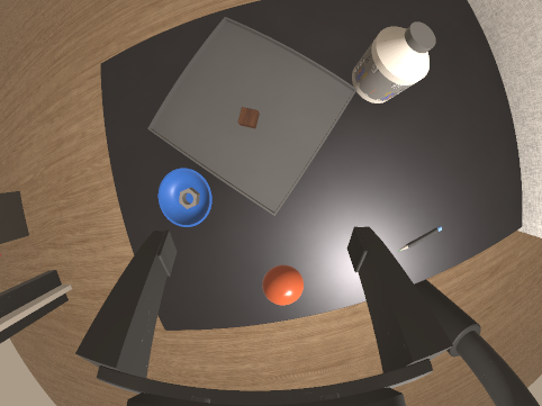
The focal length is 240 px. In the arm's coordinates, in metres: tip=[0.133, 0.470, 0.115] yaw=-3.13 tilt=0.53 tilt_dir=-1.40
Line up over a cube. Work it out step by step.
Cube: pixel (249, 117)
Going straight down, the gripper lands at: (274, 194)
Gap right in the image ~ -0.031 m
Gap up in the image ~ 0.101 m
Image right, in the arm's axes = (cos(yaw), sin(yaw)) = (cos(-3.13), sin(-3.13)) = (-1.000, -0.012)
Image up, in the arm's axes = (-sin(yaw), cos(yaw)) = (0.012, -1.000)
Move = gap right * image right + gap up * image up = -0.031 * (-1.000, -0.012) + 0.101 * (0.012, -1.000) = (0.032, -0.101) m
Goal = tip + move = (0.133, 0.470) + (0.032, -0.101) = (0.165, 0.369) m
Length of the move = sqrt(0.032**2 + (-0.101)**2) = 0.106 m
Lined up before moving (within 0.02 m)? 0.106 >= 0.02, so no
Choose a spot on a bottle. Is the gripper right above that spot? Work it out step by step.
Bottle: pixel (394, 62)
Going straight down, the gripper lands at: (274, 194)
Gap right in the image ~ 0.129 m
Gap up in the image ~ 0.145 m
Image right, in the arm's axes = (cos(yaw), sin(yaw)) = (cos(-3.13), sin(-3.13)) = (-1.000, -0.012)
Image up, in the arm's axes = (-sin(yaw), cos(yaw)) = (0.012, -1.000)
Move = gap right * image right + gap up * image up = 0.129 * (-1.000, -0.012) + 0.145 * (0.012, -1.000) = (-0.127, -0.147) m
Goal = tip + move = (0.133, 0.470) + (-0.127, -0.147) = (0.006, 0.323) m
Length of the move = sqrt((-0.127)**2 + (-0.147)**2) = 0.194 m
Lined up (within 0.02 m)? 0.194 >= 0.02, so no
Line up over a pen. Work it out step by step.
Pen: pixel (422, 237)
Going straight down, the gripper lands at: (274, 194)
Gap right in the image ~ 0.228 m
Gap up in the image ~ -0.073 m
Image right, in the arm's axes = (cos(yaw), sin(yaw)) = (cos(-3.13), sin(-3.13)) = (-1.000, -0.012)
Image up, in the arm's axes = (-sin(yaw), cos(yaw)) = (0.012, -1.000)
Move = gap right * image right + gap up * image up = 0.228 * (-1.000, -0.012) + (-0.073) * (0.012, -1.000) = (-0.229, 0.070) m
Goal = tip + move = (0.133, 0.470) + (-0.229, 0.070) = (-0.096, 0.540) m
Length of the move = sqrt((-0.229)**2 + 0.070**2) = 0.239 m
Lined up before moving (within 0.02 m)? 0.239 >= 0.02, so no
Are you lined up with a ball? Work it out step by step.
Ball: pixel (282, 285)
Going straight down, the gripper lands at: (274, 194)
Gap right in the image ~ 0.011 m
Gap up in the image ~ -0.109 m
Image right, in the arm's axes = (cos(yaw), sin(yaw)) = (cos(-3.13), sin(-3.13)) = (-1.000, -0.012)
Image up, in the arm's axes = (-sin(yaw), cos(yaw)) = (0.012, -1.000)
Move = gap right * image right + gap up * image up = 0.011 * (-1.000, -0.012) + (-0.109) * (0.012, -1.000) = (-0.012, 0.109) m
Goal = tip + move = (0.133, 0.470) + (-0.012, 0.109) = (0.121, 0.579) m
Length of the move = sqrt((-0.012)**2 + 0.109**2) = 0.110 m
Lined up (within 0.02 m)? 0.110 >= 0.02, so no
